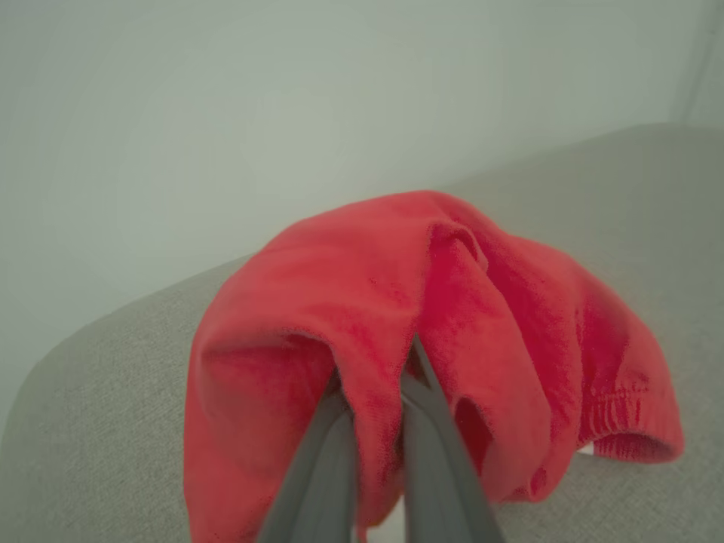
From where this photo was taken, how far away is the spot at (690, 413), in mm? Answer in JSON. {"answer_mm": 142}
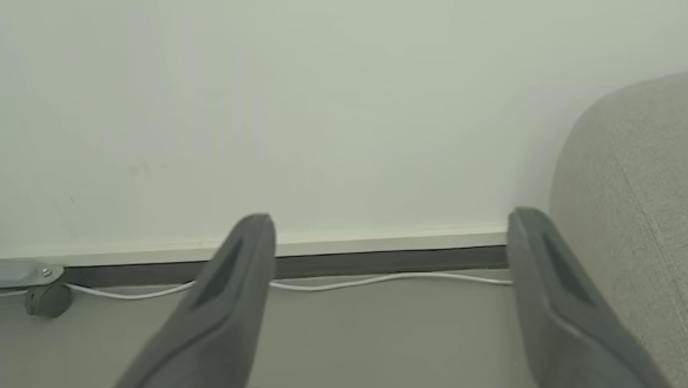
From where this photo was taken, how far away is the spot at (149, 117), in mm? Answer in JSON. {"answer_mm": 808}
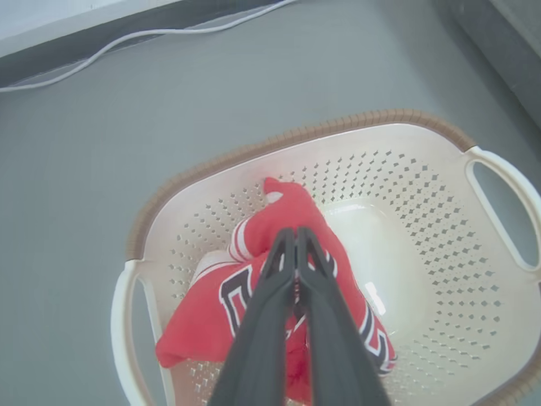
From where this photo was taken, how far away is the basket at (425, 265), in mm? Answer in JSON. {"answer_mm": 269}
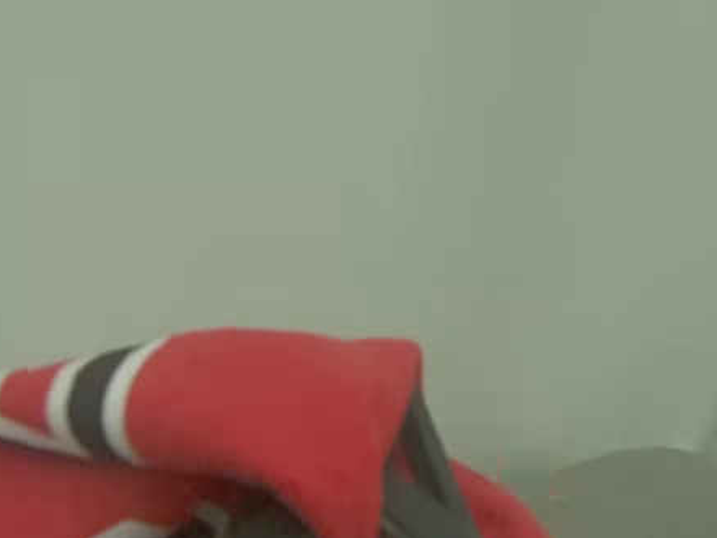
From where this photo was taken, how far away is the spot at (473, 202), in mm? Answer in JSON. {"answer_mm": 595}
